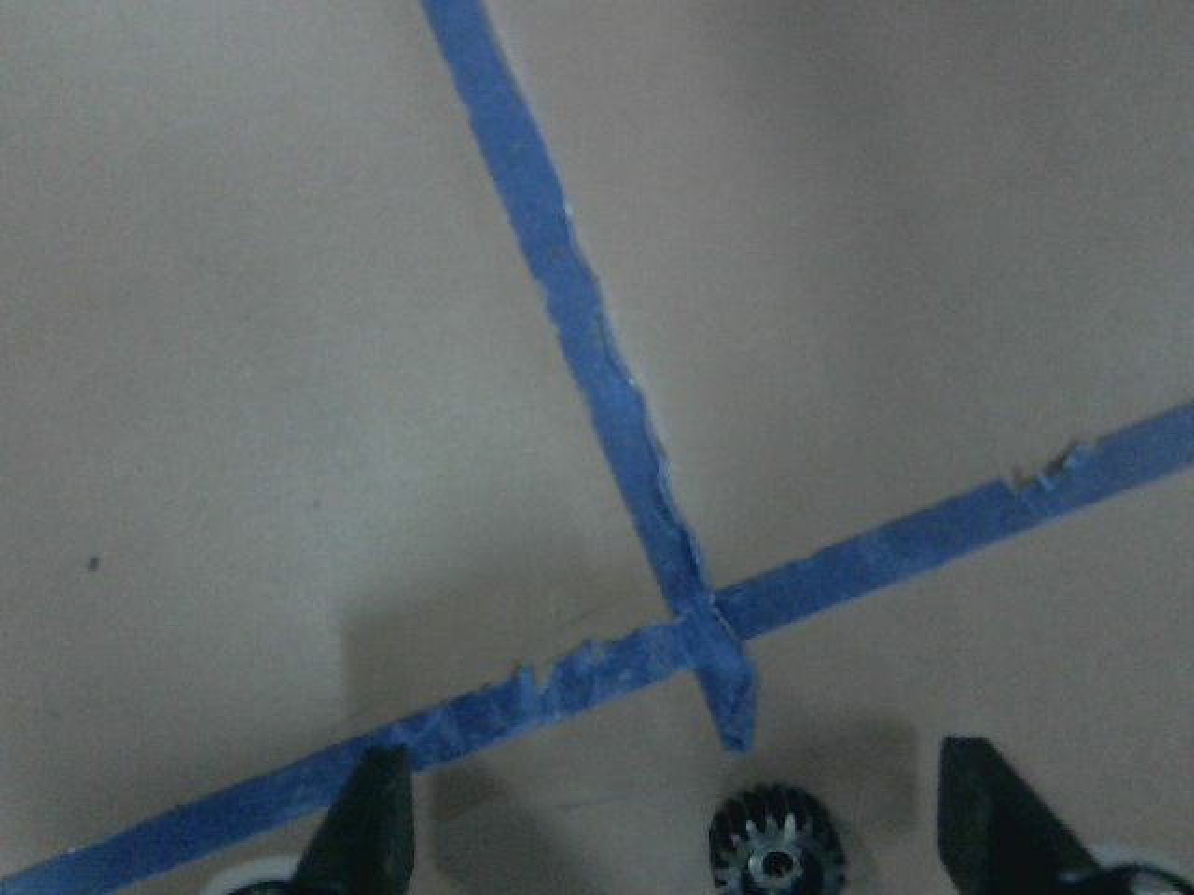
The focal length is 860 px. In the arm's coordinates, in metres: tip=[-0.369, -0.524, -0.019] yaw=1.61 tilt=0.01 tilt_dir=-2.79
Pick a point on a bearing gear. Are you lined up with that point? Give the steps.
Bearing gear: pixel (775, 849)
Going straight down, the gripper lands at: (669, 760)
Offset right in the image: about 0.016 m
Offset up in the image: about -0.008 m
Image right, in the arm's axes = (cos(yaw), sin(yaw)) = (cos(1.61), sin(1.61)) = (-0.039, 0.999)
Image up, in the arm's axes = (-sin(yaw), cos(yaw)) = (-0.999, -0.039)
Move = offset right * image right + offset up * image up = 0.016 * (-0.039, 0.999) + (-0.008) * (-0.999, -0.039) = (0.007, 0.016) m
Goal = tip + move = (-0.369, -0.524) + (0.007, 0.016) = (-0.362, -0.508) m
Length of the move = sqrt(0.007^2 + 0.016^2) = 0.017 m
Lined up (within 0.02 m)? 0.017 < 0.02, so yes
